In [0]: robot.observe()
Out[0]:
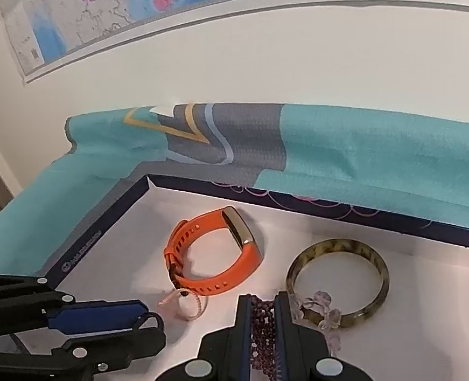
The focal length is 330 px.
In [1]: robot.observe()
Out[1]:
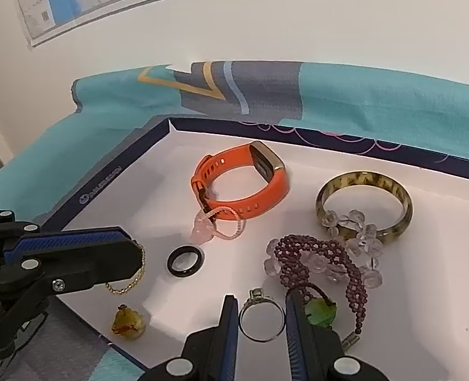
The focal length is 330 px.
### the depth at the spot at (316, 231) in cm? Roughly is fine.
about 19 cm

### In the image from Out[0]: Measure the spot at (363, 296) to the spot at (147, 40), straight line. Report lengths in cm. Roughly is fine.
about 35 cm

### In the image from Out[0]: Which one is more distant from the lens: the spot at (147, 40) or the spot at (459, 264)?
the spot at (147, 40)

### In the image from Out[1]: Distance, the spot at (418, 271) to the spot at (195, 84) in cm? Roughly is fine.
about 33 cm

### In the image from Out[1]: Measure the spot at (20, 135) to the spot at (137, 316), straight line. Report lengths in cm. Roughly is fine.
about 111 cm

